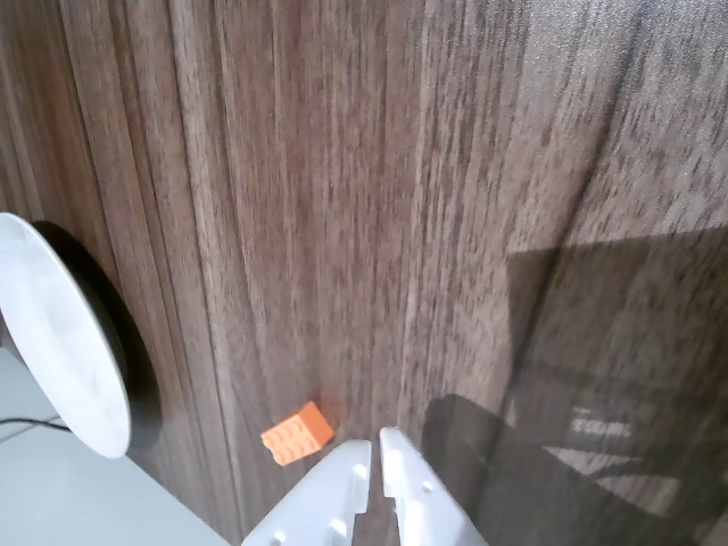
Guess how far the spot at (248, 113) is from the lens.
14.6 cm
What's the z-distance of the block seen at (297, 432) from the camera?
17.4 cm
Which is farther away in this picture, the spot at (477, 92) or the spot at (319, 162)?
the spot at (319, 162)
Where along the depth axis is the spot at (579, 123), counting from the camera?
8.8 cm
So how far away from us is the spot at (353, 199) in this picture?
13.1 cm
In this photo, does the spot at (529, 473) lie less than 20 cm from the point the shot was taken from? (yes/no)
yes
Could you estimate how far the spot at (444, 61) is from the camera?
10.1 cm
